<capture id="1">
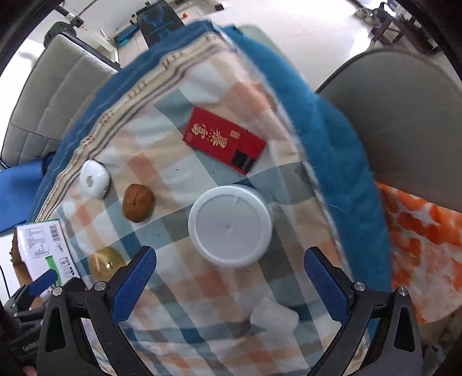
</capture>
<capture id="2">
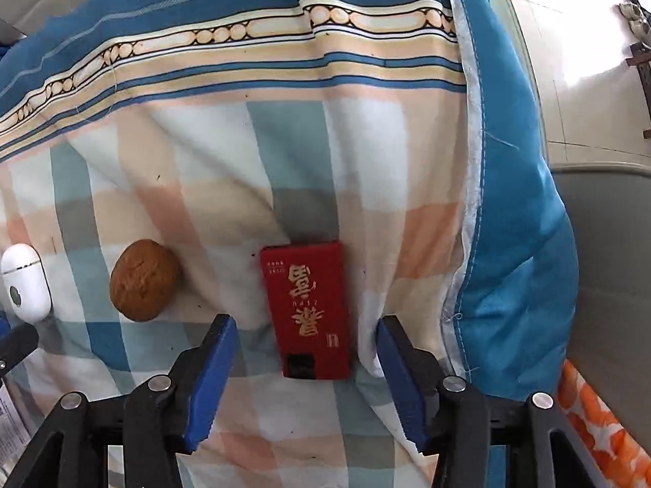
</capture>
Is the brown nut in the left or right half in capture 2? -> Left
